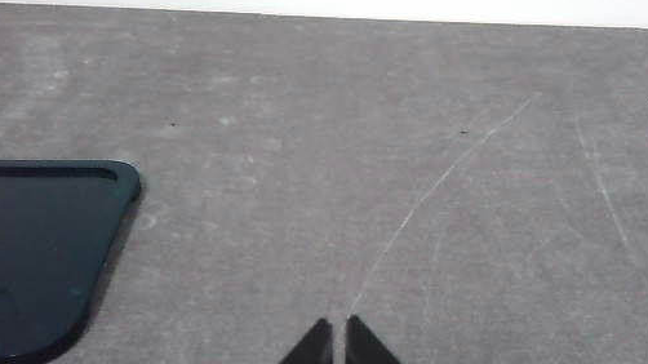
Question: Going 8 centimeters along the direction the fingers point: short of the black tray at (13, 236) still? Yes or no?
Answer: Yes.

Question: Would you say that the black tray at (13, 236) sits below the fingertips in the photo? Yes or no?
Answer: No.

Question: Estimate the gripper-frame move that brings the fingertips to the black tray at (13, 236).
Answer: Left 17.7 centimeters, then down 6.4 centimeters, then forward 18.7 centimeters.

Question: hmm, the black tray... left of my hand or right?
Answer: Left.

